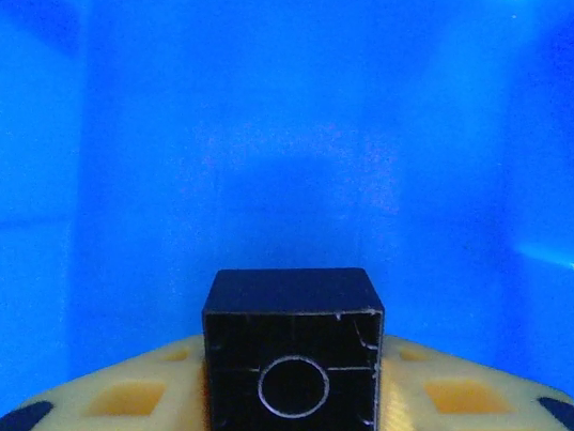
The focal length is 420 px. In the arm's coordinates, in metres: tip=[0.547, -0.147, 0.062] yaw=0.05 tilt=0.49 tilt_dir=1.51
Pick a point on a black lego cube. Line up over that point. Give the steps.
Black lego cube: pixel (294, 380)
Where the gripper would land: (292, 358)
Offset right in the picture ≈ -0.001 m
Offset up in the picture ≈ 0.001 m
Picture right, in the arm's axes = (cos(yaw), sin(yaw)) = (cos(0.05), sin(0.05)) = (0.999, 0.050)
Picture up, in the arm's axes = (-sin(yaw), cos(yaw)) = (-0.050, 0.999)
Move = offset right × picture right + offset up × picture up = -0.001 × (0.999, 0.050) + 0.001 × (-0.050, 0.999) = (-0.001, 0.001) m
Goal = tip + move = (0.547, -0.147) + (-0.001, 0.001) = (0.546, -0.146) m
Distance to move = √((-0.001)² + 0.001²) = 0.001 m
Lined up before the move (within 0.02 m)? 0.001 < 0.02, so yes
